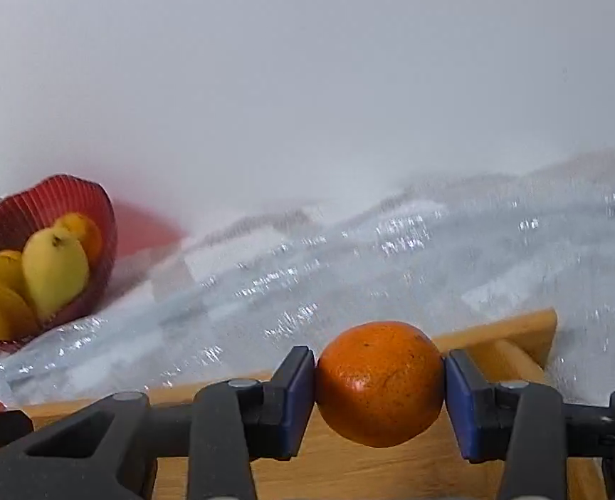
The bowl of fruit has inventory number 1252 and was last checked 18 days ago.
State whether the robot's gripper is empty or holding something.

holding something

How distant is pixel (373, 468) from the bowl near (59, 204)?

50.3cm

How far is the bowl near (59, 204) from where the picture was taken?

56.7cm

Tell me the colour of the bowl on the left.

red

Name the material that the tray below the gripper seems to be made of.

wood

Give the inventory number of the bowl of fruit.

The bowl of fruit has inventory number 1252.

